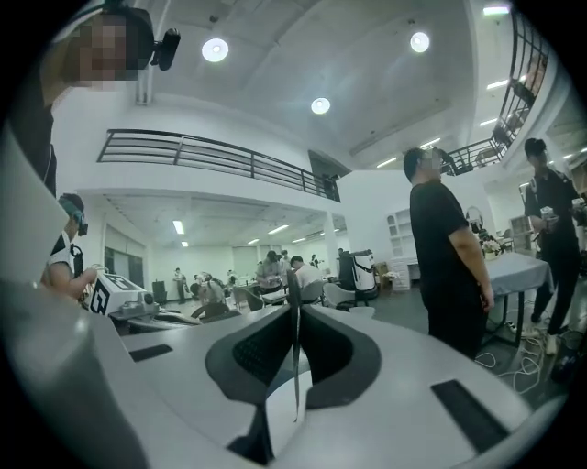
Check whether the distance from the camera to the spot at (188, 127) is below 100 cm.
No.
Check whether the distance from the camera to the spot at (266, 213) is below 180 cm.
No.
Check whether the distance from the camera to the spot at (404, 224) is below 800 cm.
Yes.
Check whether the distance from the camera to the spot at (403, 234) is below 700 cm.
Yes.
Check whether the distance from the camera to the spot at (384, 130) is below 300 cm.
No.
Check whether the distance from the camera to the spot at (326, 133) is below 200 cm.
No.
